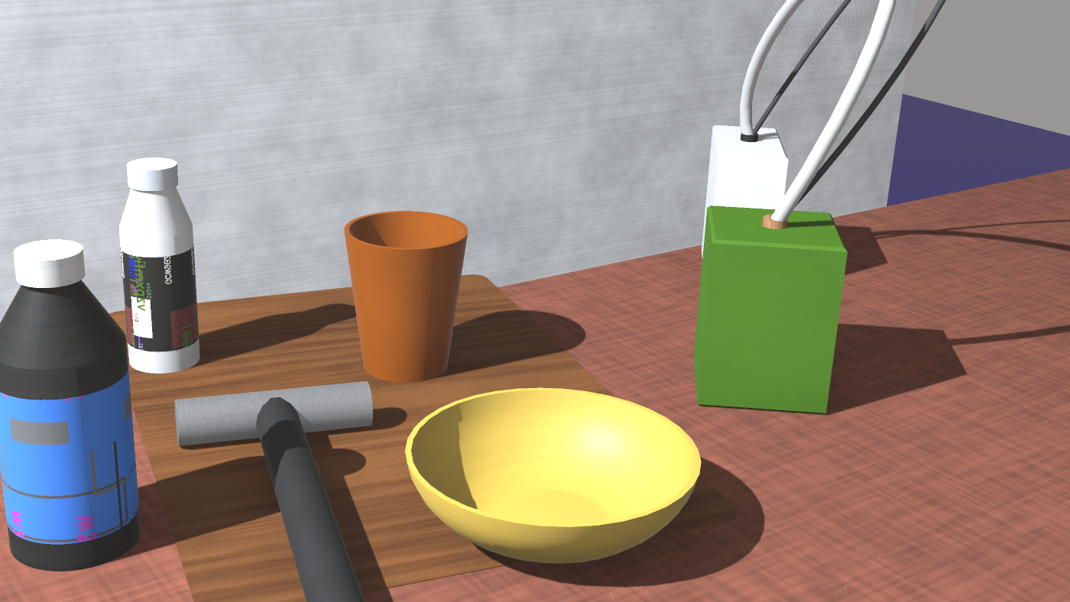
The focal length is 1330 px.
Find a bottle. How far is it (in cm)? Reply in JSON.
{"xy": [65, 418], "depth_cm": 60.6}
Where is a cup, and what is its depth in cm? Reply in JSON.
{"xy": [405, 290], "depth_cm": 81.5}
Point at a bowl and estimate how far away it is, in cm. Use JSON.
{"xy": [552, 472], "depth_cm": 72.9}
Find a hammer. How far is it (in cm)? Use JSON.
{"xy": [291, 467], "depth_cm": 68.5}
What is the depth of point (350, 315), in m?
0.948
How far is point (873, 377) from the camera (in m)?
0.886
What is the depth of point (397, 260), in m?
0.805
